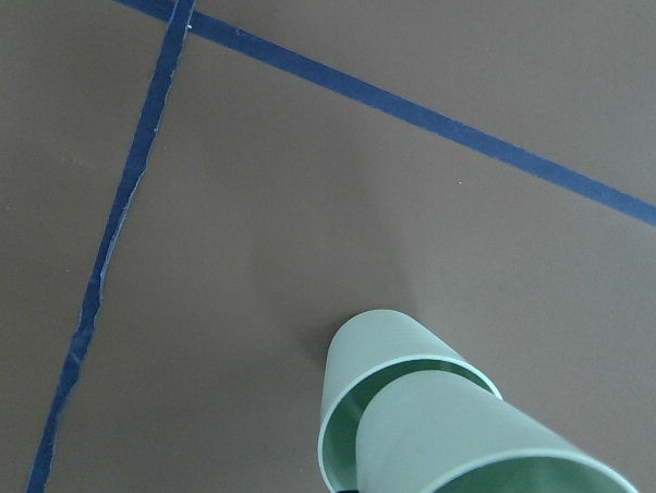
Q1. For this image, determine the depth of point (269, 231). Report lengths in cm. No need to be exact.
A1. About 26 centimeters.

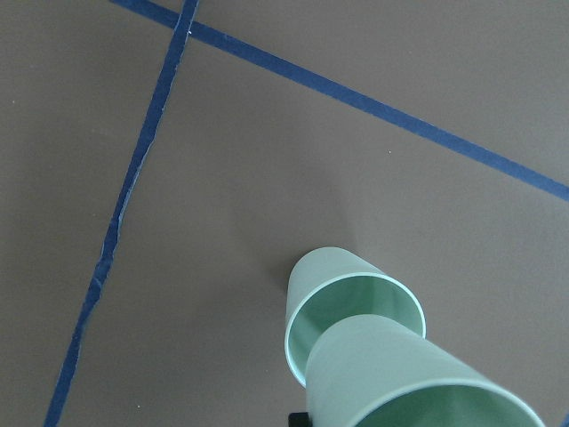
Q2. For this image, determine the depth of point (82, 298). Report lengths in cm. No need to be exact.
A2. About 29 centimeters.

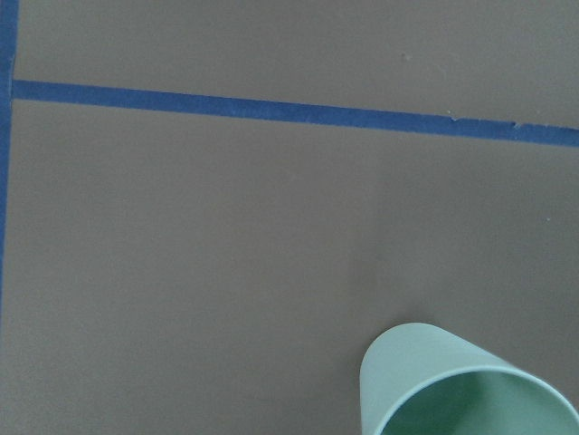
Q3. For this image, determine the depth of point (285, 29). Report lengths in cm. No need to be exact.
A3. About 22 centimeters.

